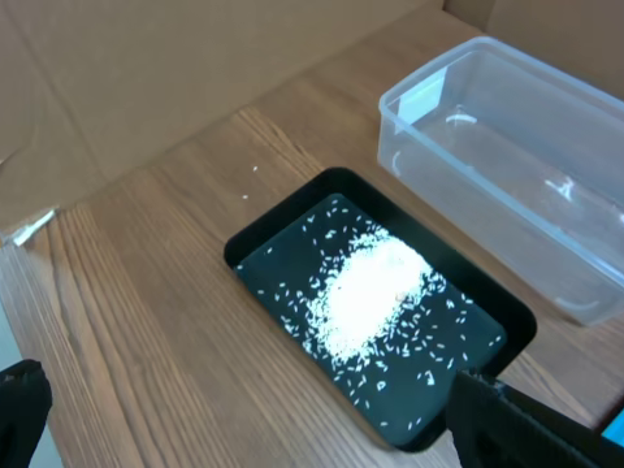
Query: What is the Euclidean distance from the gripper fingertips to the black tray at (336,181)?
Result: Something like 44.3 cm.
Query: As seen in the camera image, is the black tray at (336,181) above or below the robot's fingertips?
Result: The black tray at (336,181) appears above the robot's fingertips in the camera image.
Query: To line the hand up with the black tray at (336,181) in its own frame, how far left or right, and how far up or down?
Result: You'd move 10.4 cm right and 9.5 cm down.
